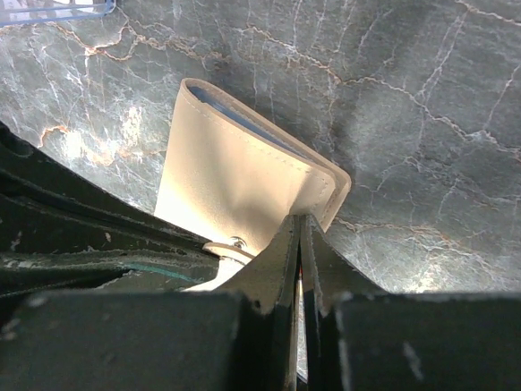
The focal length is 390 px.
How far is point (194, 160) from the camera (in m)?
0.160
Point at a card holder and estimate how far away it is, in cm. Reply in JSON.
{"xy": [231, 172], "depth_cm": 15.1}
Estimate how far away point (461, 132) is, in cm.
11.8
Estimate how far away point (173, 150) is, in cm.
16.8
